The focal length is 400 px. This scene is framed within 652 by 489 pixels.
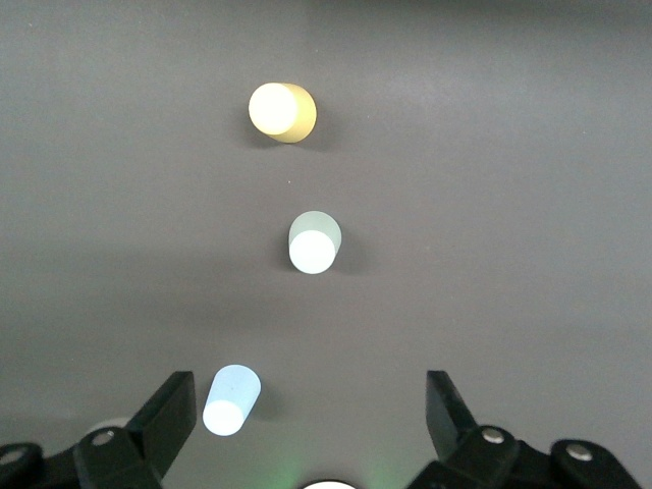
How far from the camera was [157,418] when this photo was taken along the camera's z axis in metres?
0.119

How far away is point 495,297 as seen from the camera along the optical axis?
58.9 cm

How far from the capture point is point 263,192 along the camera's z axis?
55.4 centimetres

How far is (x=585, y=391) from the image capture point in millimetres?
625

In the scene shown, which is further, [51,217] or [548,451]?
[548,451]

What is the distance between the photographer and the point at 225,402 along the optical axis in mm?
542

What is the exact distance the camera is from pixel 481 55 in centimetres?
50.9

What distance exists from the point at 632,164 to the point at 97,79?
0.737 m

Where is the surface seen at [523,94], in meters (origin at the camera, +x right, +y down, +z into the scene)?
(0.259, -0.202, 0.520)

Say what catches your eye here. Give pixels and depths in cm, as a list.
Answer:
- blue cup (231, 400): 54.9 cm

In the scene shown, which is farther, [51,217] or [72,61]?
[51,217]

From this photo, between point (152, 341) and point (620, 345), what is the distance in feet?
2.388

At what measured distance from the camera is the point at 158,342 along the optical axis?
0.611m

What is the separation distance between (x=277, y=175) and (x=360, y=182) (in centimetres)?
11.5

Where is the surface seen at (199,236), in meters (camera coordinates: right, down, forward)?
(-0.187, -0.013, 0.570)

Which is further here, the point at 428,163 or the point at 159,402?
the point at 428,163

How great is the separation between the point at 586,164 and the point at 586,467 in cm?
56.4

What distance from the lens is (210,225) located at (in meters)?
0.566
